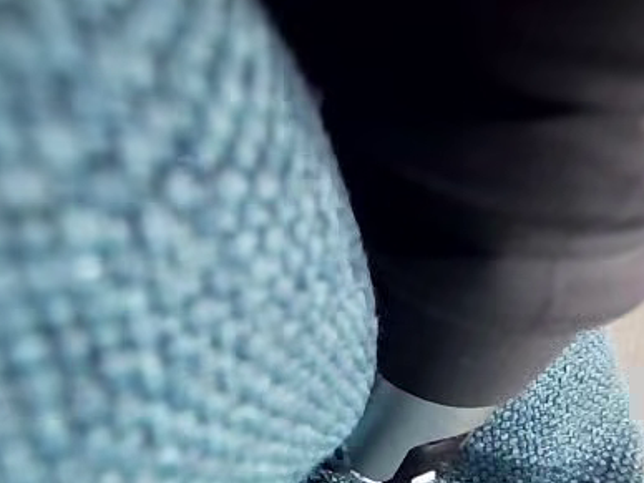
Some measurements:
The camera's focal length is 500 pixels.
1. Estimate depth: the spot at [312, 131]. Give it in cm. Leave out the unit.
7.1
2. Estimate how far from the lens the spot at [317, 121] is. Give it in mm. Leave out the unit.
72
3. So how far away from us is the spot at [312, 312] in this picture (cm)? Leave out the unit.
7.7
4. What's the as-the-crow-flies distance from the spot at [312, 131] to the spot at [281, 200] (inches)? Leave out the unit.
0.4
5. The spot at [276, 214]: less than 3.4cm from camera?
No.
